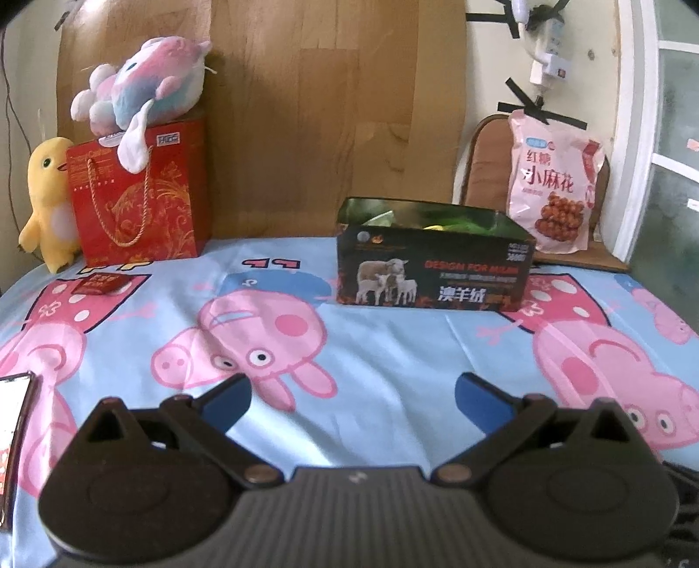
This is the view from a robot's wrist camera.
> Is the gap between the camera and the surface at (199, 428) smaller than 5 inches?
Yes
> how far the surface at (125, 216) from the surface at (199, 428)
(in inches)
It's about 16.7 inches.
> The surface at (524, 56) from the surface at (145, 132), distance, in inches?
Close to 24.0 inches.
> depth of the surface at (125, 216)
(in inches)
Around 13.9 inches.
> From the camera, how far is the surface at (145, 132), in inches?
11.9 inches, roughly.
